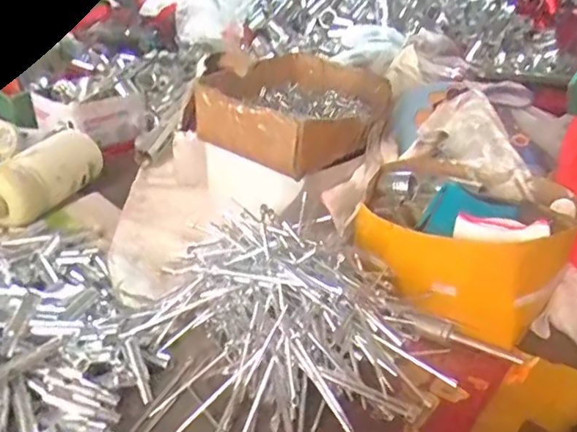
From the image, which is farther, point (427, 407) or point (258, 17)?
point (258, 17)

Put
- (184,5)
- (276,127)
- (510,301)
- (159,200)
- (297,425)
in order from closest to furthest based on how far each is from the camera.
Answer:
(297,425) → (510,301) → (276,127) → (159,200) → (184,5)

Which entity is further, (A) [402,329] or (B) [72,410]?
(A) [402,329]

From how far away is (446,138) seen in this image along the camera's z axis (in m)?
0.544

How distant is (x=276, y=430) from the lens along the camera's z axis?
372 millimetres

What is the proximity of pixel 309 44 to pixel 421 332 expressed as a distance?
581 mm

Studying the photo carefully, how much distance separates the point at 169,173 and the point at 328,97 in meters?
0.234

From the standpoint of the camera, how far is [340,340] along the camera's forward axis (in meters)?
0.425

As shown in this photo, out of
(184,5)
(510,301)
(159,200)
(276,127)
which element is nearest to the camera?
(510,301)

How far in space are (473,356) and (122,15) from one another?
3.226ft

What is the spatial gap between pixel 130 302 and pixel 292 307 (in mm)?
151

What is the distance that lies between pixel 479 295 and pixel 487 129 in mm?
175

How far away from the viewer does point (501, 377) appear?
0.410 m

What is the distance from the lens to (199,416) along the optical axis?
0.396 m

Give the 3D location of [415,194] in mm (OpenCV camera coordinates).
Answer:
(121, -21, 530)

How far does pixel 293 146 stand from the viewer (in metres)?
0.518

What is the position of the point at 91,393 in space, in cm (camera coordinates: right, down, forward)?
(-13.4, 12.2, 39.4)

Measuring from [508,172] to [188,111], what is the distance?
0.359m

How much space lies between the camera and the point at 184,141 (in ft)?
2.161

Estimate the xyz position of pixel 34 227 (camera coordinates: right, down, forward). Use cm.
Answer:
(-26.7, 1.2, 61.2)

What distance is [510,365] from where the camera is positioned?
0.415m

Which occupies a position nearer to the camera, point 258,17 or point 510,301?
point 510,301

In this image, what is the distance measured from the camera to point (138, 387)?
412 millimetres
